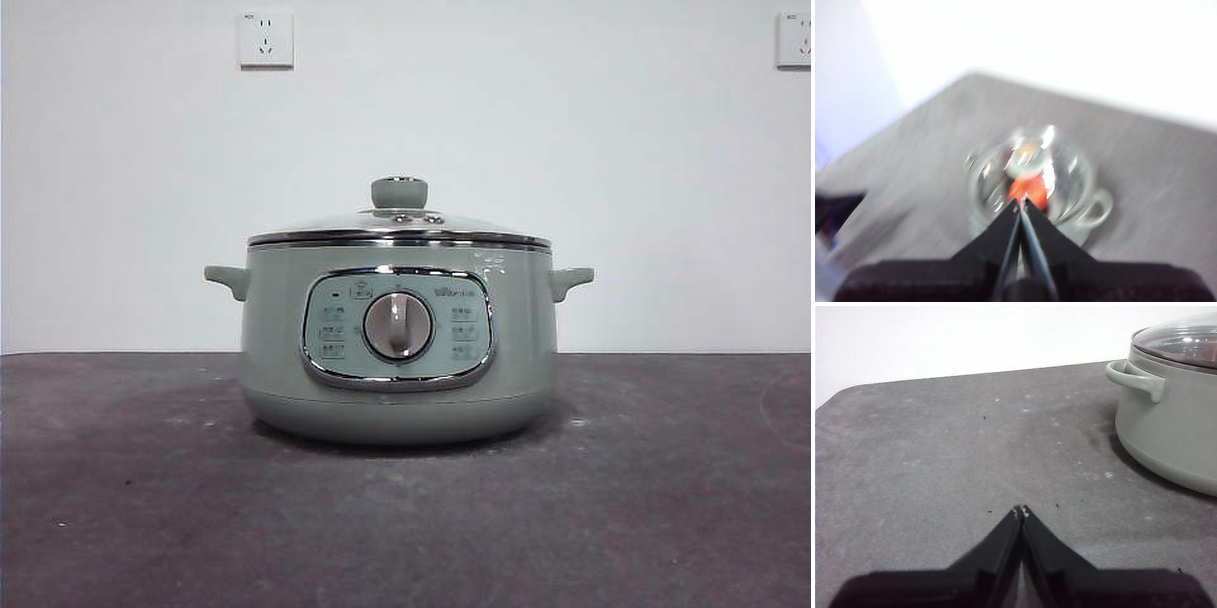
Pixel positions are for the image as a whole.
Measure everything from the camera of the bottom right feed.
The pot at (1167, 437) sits 0.29 metres from the camera.
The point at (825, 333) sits 0.65 metres from the camera.
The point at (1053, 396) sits 0.59 metres from the camera.
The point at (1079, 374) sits 0.70 metres from the camera.
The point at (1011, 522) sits 0.11 metres from the camera.
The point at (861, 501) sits 0.33 metres from the camera.
